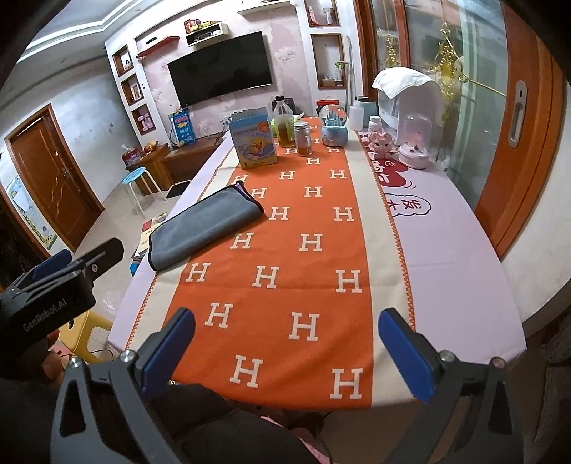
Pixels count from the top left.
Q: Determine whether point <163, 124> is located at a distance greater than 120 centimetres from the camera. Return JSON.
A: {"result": true}
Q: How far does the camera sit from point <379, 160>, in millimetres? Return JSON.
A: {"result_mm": 617}
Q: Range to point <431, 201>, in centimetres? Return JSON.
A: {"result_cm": 46.4}
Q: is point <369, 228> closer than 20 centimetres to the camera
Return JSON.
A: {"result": false}
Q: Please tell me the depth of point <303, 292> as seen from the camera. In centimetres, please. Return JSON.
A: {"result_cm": 36.2}
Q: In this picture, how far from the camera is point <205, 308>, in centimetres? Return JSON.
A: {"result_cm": 36.7}
